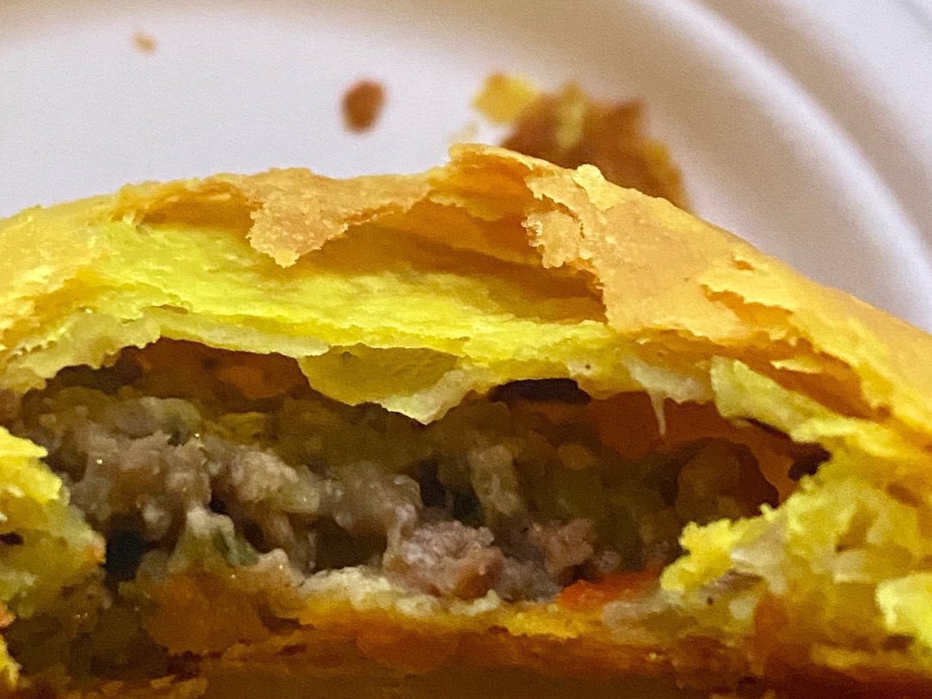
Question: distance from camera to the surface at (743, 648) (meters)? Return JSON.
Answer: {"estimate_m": 0.153}

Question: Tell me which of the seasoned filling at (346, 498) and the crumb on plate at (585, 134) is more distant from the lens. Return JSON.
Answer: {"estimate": "crumb on plate"}

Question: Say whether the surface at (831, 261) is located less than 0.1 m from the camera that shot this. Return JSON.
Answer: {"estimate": false}

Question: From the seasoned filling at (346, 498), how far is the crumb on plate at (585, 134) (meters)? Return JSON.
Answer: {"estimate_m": 0.079}

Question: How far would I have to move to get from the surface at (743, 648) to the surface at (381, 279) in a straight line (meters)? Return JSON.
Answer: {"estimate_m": 0.035}

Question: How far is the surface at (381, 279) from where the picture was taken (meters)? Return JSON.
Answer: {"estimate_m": 0.152}

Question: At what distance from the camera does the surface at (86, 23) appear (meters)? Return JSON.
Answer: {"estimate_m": 0.223}

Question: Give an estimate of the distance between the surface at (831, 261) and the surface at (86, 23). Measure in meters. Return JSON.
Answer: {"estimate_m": 0.078}

